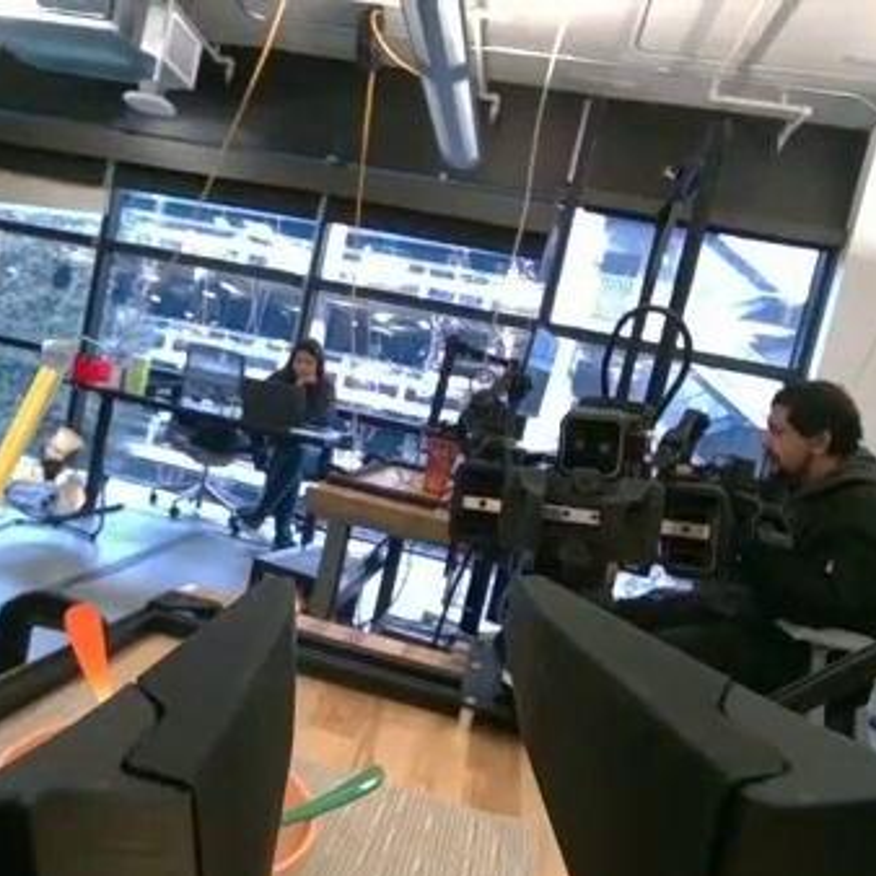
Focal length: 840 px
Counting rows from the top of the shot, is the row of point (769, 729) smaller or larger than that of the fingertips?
Larger

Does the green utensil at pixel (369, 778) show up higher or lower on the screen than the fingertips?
Lower

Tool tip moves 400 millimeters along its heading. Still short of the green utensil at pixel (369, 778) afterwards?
Nope

